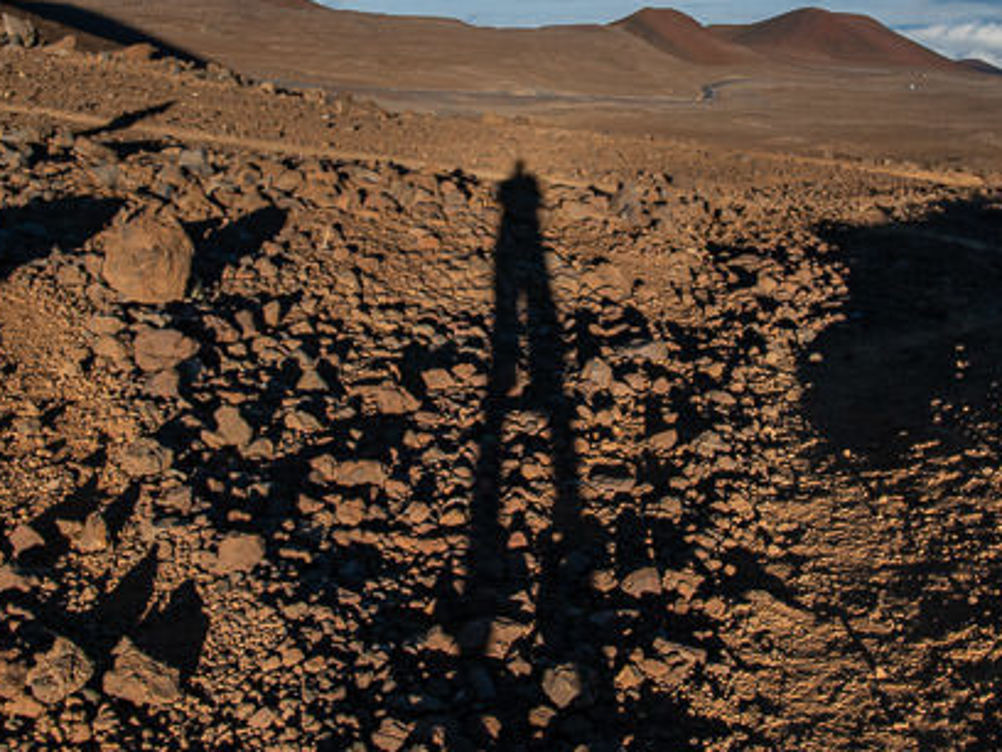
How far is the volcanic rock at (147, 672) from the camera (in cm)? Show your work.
Edges: (111, 654), (181, 697)
Real size: about 28.1 cm
Size in pixels = sqrt((181 - 111)^2 + (697 - 654)^2) = 82 px
Focal length: about 1120 px
Distance from the camera = focal length * real size / size in pixels = 1120 * 28.1 / 82 = 383.8 cm
